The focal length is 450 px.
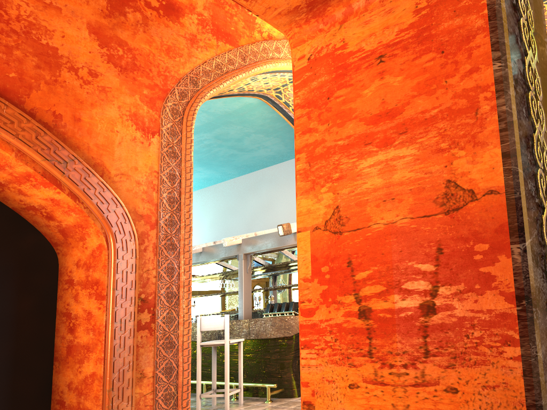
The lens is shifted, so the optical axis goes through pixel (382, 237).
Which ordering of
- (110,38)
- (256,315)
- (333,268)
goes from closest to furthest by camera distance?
(333,268)
(110,38)
(256,315)

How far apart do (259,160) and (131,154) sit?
5.71 meters

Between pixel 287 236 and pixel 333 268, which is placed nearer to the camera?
pixel 333 268

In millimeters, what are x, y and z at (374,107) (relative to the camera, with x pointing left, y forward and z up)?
(51, 2067, 591)

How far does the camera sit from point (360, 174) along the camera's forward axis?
2073mm

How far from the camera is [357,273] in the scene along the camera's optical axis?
2026 mm

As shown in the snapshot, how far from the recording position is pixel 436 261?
1813 millimetres

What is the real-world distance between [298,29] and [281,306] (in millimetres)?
5393

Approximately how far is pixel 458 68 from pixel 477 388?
1254 millimetres

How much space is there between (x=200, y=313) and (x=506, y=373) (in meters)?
10.1

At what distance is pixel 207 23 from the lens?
4558 mm

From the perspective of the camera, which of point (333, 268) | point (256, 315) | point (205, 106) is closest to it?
point (333, 268)

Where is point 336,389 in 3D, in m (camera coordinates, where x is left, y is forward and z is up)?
(0.19, 2.03, -0.68)

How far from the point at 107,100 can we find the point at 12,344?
2.05m

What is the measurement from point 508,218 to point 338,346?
0.94 metres

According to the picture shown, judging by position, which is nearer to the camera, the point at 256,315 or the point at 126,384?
the point at 126,384

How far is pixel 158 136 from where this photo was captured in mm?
3965

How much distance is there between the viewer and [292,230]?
6.95 metres

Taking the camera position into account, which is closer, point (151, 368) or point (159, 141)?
point (151, 368)

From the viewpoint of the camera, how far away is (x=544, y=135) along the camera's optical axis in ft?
6.88

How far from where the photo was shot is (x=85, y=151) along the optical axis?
11.3ft

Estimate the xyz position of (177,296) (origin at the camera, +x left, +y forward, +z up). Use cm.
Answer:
(175, 389, -50)

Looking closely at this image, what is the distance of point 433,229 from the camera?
1836 mm
